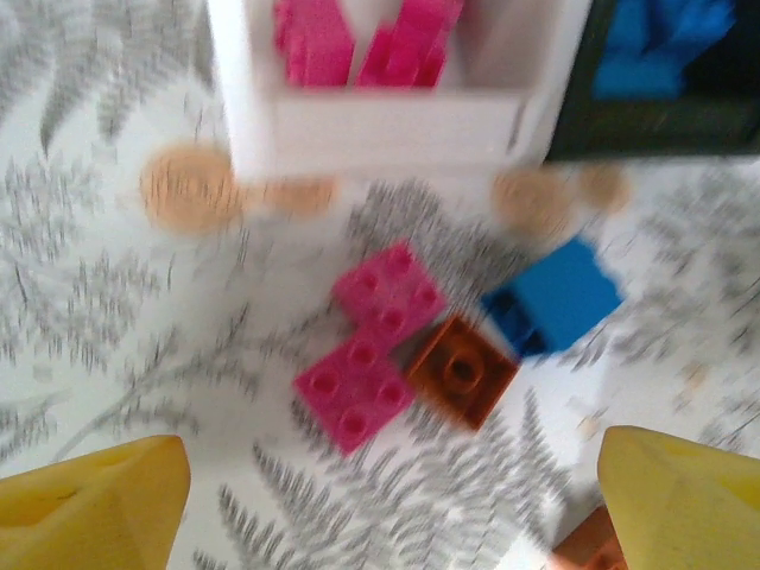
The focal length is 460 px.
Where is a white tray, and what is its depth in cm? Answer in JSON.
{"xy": [380, 125], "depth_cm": 16.2}
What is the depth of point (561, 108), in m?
0.173
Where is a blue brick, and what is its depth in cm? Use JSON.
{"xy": [558, 297], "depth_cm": 17.1}
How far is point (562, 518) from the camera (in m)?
0.182
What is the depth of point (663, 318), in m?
0.216
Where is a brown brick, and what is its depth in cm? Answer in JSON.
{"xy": [463, 371], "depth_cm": 16.7}
